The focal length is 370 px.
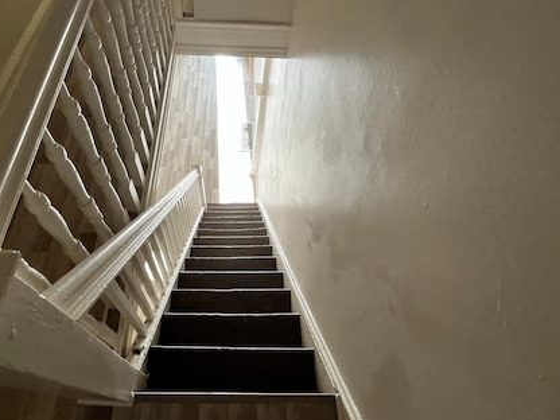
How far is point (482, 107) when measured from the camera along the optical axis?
539 millimetres

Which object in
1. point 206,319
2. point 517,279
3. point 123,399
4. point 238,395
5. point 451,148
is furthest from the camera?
point 206,319

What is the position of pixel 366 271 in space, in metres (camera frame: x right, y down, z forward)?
(0.22, 0.16, 0.99)

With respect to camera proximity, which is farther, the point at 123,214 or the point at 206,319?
the point at 206,319

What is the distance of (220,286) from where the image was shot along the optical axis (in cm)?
241

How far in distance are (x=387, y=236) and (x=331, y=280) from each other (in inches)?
20.7

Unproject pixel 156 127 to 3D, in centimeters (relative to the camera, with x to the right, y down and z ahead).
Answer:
(-71, -47, 202)

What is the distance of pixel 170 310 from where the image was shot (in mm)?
2075

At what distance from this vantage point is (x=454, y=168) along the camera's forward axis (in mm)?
606

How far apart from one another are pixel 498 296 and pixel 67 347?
2.20ft

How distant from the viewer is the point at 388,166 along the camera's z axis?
85cm

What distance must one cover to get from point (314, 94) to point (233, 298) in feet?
3.99

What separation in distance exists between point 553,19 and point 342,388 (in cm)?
109

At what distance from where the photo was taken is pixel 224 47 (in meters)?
2.80

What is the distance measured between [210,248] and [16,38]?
206cm

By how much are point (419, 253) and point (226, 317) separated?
4.46 feet

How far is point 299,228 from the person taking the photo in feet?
6.62

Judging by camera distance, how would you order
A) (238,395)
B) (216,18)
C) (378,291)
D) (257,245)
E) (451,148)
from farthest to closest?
(257,245), (216,18), (238,395), (378,291), (451,148)

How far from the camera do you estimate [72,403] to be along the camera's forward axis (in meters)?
1.16

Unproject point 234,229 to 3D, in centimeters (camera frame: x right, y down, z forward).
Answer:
(-53, 22, 406)

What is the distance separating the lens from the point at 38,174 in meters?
1.60

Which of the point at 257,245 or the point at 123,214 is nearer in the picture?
the point at 123,214

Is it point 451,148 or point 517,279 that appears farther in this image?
point 451,148
